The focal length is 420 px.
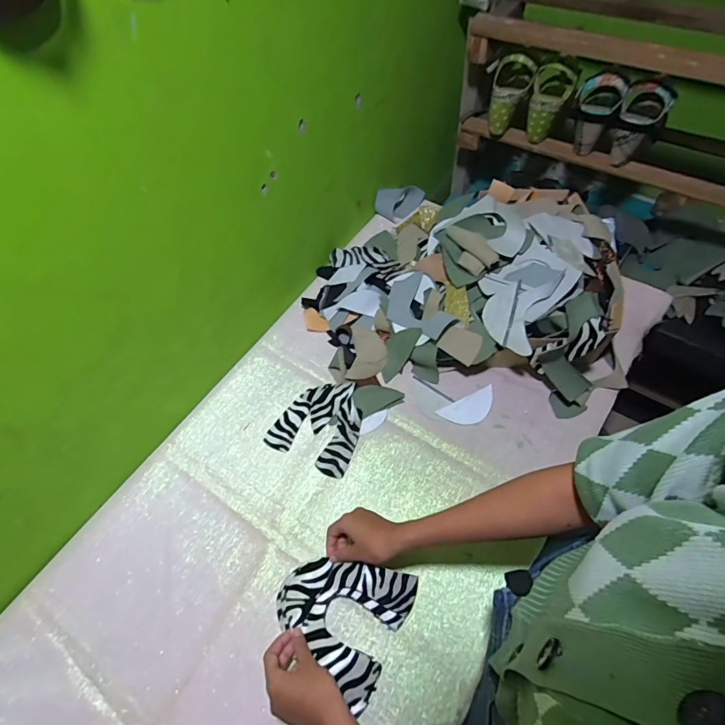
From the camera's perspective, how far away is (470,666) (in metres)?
0.551

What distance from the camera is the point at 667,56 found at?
27.60 inches

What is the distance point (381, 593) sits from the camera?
0.565 m

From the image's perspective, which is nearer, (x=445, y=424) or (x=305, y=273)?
(x=445, y=424)

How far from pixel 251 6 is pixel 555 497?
2.195 feet

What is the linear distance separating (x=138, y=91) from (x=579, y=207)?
0.735 meters

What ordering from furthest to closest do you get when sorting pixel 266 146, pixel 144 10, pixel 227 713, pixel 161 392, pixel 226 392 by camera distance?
pixel 226 392 → pixel 161 392 → pixel 266 146 → pixel 227 713 → pixel 144 10

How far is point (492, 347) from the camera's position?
0.713 m

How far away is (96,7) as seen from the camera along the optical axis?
1.282 ft

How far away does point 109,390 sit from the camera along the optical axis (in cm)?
62.0

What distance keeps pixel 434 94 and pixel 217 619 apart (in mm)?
1187

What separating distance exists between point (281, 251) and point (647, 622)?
715mm

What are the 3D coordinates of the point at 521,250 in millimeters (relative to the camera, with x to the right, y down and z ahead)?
(282, -199, 752)

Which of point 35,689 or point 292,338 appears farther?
point 292,338

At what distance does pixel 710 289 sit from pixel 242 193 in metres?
1.024

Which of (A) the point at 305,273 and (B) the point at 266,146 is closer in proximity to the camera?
(B) the point at 266,146

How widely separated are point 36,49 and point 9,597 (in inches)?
27.83

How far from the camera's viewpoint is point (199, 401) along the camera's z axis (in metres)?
0.780

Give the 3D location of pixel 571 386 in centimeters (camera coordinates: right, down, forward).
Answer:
(34.8, 4.1, 70.7)

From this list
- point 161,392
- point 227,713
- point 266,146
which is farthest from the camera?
point 161,392

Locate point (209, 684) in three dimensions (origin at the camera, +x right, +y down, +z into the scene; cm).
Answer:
(-20.0, 42.2, 55.5)

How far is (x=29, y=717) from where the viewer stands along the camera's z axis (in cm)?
54.9

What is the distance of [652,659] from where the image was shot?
0.718ft
